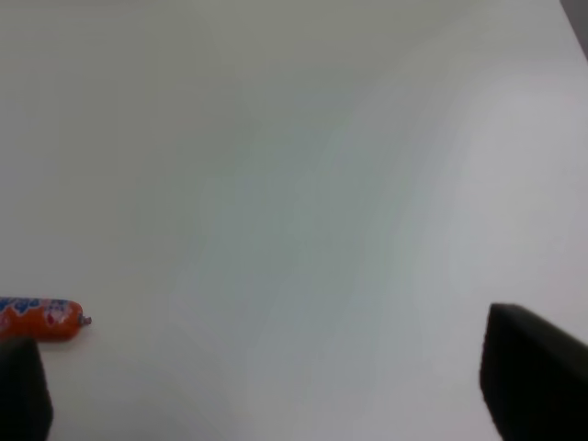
- Compute the depth of the surface at (226, 26) in camera coordinates. Report lengths in inches. A rough figure will do. Don't use digits.
- twenty-three inches
- What's the z-distance of the surface at (121, 236) from the camera? Report lengths in inches. A rough figure will do. Don't use digits.
- seventeen inches
- Estimate the distance from the camera to the surface at (405, 100). Report lengths in inches. A rough figure will do. Don't use digits.
- twenty-one inches
- What distance is the surface at (155, 201) from the camera at? Report lengths in inches. A rough figure will do. Don't use digits.
- eighteen inches
- How far away from the viewer does the surface at (519, 249) sit? Report lengths in inches. A rough figure will do. Don't use digits.
- seventeen inches
- what depth is the surface at (176, 327) at
Report lengths in inches. A rough figure will do. Don't use digits.
- fifteen inches
- So how far away from us is the surface at (426, 353) in this picture? Report lengths in inches. A rough figure will do. Don't use digits.
- fifteen inches
